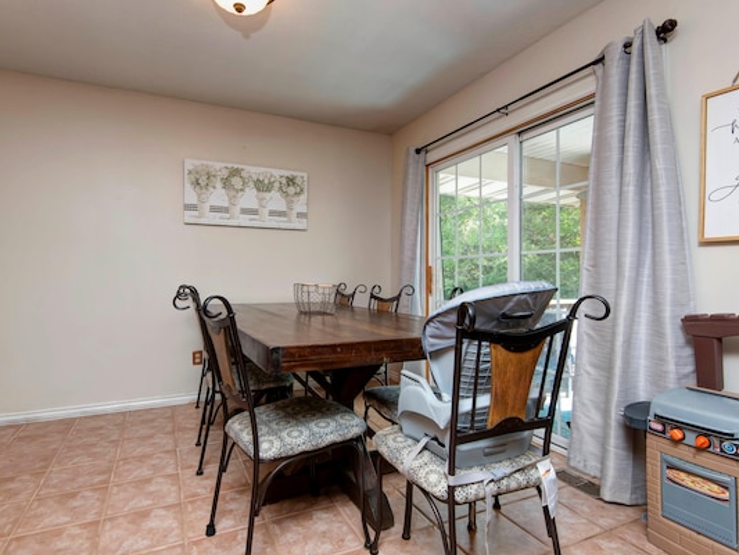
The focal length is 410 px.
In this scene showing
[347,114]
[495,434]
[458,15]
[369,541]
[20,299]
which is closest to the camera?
[495,434]

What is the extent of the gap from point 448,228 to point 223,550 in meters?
2.68

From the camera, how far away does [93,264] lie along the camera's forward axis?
2956 mm

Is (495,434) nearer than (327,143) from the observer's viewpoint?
Yes

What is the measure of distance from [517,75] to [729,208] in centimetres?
149

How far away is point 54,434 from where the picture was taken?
8.23 ft

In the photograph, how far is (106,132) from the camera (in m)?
3.00

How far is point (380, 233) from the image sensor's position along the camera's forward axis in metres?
4.09

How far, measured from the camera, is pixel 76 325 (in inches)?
114

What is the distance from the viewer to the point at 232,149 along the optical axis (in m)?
3.42

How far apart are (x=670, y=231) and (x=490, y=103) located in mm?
1563

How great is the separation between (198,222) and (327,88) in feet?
4.79

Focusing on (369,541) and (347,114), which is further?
(347,114)

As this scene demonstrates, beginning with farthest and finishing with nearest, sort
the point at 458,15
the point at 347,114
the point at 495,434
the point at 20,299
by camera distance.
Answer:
the point at 347,114
the point at 20,299
the point at 458,15
the point at 495,434

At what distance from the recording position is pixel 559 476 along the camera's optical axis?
2.09m

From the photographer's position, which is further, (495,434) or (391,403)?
(391,403)

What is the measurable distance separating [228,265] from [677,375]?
9.82 ft

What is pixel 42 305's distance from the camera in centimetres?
281

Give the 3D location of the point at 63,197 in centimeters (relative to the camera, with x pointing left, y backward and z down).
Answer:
(221, -288, -57)

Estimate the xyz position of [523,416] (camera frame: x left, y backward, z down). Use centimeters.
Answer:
(-46, -124, 42)

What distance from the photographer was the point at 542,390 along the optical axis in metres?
1.28

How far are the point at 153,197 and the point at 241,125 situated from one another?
3.14ft

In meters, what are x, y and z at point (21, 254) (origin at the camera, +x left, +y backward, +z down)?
(2.42, -2.76, -0.16)
